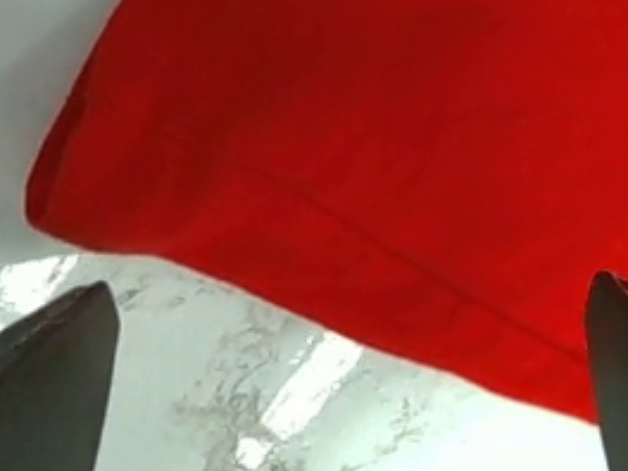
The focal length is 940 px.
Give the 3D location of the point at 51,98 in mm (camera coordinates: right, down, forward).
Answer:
(-42, -22, 151)

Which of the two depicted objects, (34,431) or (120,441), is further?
(120,441)

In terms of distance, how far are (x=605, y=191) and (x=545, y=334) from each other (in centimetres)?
3.5

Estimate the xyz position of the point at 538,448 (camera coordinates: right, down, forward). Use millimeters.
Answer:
(56, 53, 231)

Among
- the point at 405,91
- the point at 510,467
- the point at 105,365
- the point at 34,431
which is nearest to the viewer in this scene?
the point at 34,431

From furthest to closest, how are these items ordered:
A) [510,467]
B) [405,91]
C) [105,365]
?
[510,467]
[405,91]
[105,365]

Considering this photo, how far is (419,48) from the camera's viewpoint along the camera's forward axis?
169 millimetres

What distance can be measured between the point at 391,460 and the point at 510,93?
8.8 cm

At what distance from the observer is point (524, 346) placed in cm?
21.1

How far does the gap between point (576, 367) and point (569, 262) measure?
0.098ft

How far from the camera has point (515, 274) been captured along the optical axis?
200 mm

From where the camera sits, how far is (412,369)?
0.671ft

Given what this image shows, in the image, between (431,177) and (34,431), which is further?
(431,177)

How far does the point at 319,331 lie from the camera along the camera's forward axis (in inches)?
7.53

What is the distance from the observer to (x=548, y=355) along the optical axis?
214 mm

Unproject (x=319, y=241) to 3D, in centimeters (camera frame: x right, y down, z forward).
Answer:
(0.1, 0.1, 17.8)

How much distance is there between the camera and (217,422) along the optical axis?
0.628ft

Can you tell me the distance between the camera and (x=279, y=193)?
17.0 cm

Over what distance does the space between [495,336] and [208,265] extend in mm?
71

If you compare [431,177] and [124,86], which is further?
[431,177]

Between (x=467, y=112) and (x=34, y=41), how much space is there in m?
0.080

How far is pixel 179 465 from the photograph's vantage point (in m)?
0.193

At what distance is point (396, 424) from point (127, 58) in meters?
0.104
